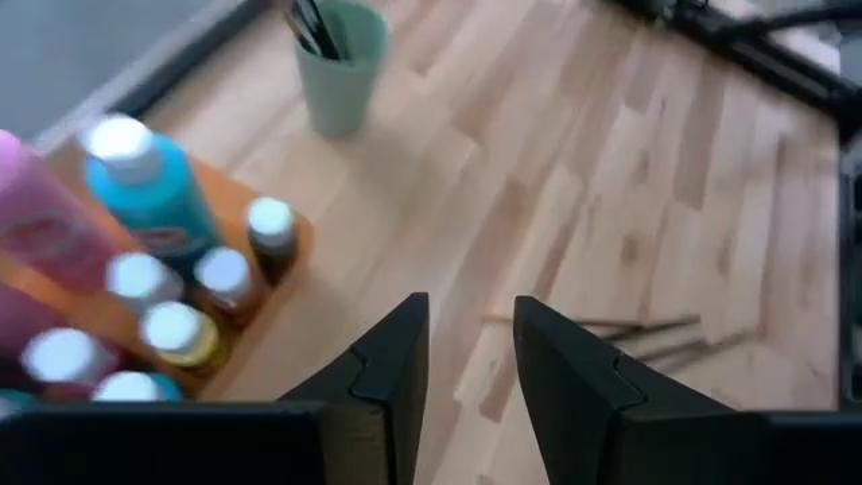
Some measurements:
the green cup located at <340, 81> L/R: left
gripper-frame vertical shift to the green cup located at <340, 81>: 0.061 m up
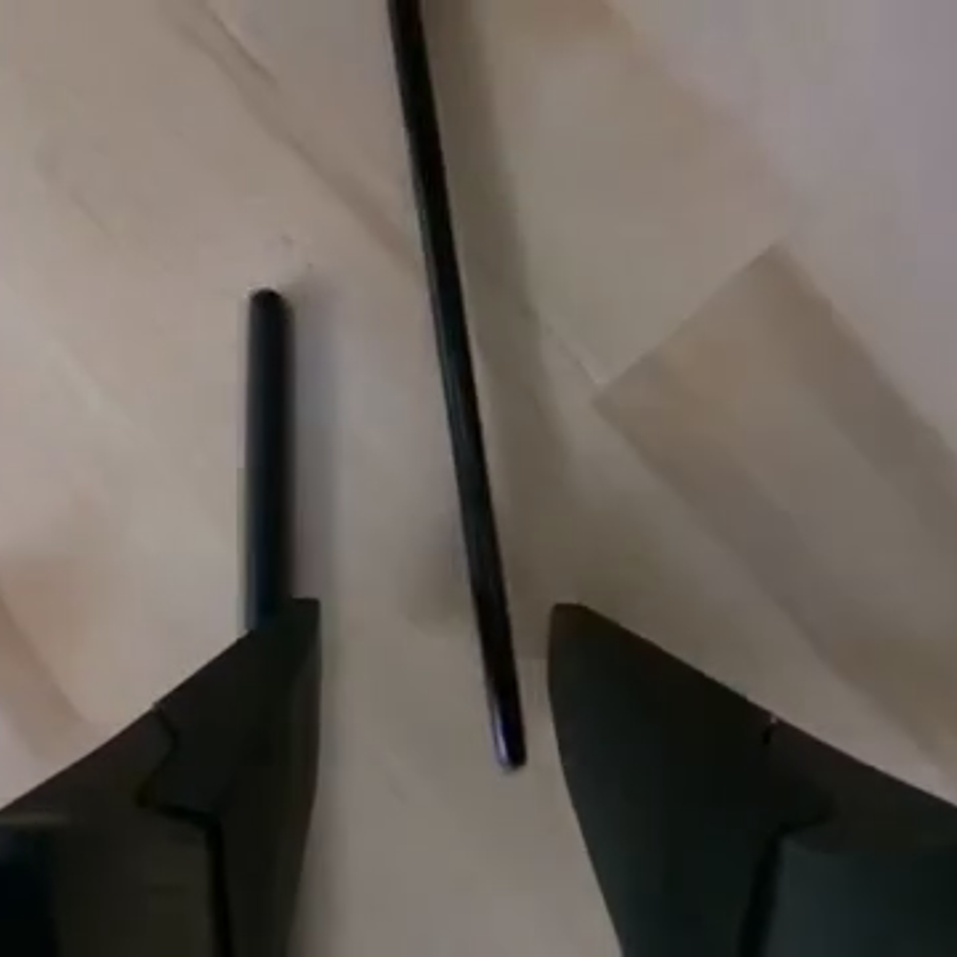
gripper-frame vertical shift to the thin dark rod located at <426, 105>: 0.064 m up
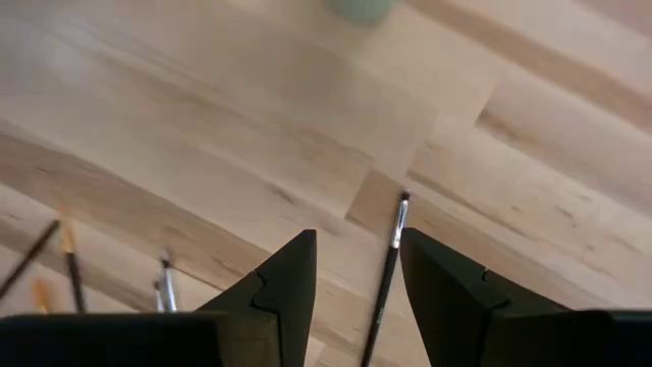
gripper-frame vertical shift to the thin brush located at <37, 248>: 0.070 m down
